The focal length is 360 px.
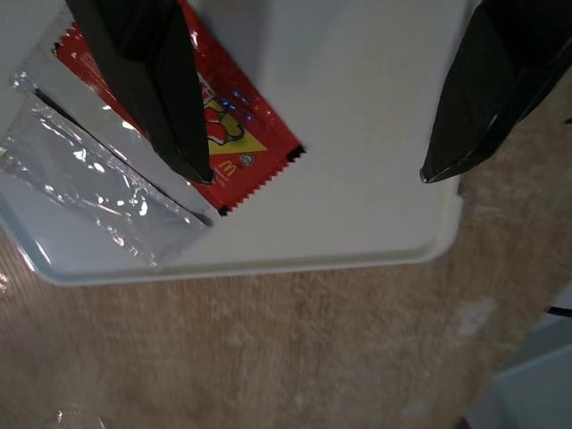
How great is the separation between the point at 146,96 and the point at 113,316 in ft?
0.56

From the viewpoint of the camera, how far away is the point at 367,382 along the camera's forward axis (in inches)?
9.91

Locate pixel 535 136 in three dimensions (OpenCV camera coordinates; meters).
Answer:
(0.099, -0.034, 0.138)

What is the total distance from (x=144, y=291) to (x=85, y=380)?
107 millimetres

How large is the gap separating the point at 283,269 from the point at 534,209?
4.71 inches

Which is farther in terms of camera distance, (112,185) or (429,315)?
(429,315)

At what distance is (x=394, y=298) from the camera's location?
0.20 metres

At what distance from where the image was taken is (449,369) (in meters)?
0.24

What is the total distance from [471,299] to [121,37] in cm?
20.6

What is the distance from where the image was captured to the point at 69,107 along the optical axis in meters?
0.12

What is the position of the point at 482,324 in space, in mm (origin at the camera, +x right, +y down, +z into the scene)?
(119, 63, 213)

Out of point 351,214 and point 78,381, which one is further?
point 78,381

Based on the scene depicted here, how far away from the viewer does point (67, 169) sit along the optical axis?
0.14 metres

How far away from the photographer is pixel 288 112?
0.428 feet

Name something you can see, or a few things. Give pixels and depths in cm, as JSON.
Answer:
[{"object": "red sachet", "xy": [245, 134], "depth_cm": 13.5}]

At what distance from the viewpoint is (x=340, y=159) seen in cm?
14.2

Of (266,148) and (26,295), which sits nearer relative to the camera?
(266,148)

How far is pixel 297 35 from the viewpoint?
0.12m
